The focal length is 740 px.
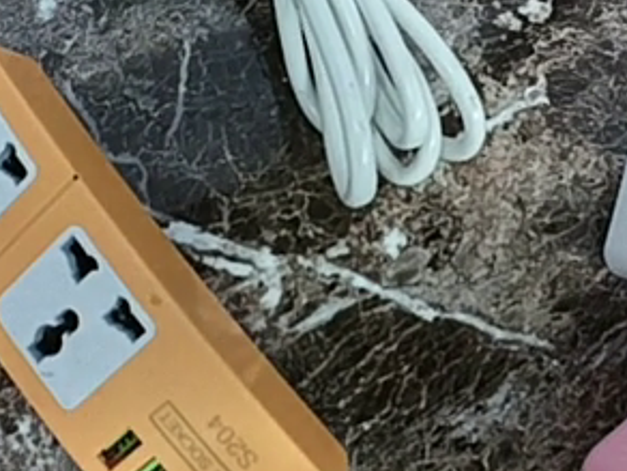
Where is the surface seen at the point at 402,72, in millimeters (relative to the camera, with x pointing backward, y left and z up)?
(-206, -25, 47)

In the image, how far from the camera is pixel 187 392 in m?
0.17

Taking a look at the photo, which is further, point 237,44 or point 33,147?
point 237,44

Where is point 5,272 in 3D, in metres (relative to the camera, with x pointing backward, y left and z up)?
(-0.177, 0.079, -0.009)

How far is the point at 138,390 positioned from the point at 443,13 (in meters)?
0.17

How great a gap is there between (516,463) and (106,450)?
126mm

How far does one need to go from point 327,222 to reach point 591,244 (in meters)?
0.09

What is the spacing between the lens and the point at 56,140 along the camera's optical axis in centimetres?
17.6

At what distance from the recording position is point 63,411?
0.17m

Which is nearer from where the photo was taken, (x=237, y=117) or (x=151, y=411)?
(x=151, y=411)

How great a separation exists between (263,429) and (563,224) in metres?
0.13

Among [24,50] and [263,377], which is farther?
[24,50]

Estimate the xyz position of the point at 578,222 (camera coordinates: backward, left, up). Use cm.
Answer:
(-24.2, -9.1, 0.4)

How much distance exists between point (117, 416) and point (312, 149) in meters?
0.10

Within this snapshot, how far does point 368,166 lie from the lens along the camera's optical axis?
195 millimetres

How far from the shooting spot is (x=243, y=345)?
0.615ft

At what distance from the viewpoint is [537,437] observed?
0.732 ft

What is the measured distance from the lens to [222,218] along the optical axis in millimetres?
224

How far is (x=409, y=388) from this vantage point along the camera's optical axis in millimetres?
221

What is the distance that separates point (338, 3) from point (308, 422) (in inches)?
4.64

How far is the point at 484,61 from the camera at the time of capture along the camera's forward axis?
0.821 ft
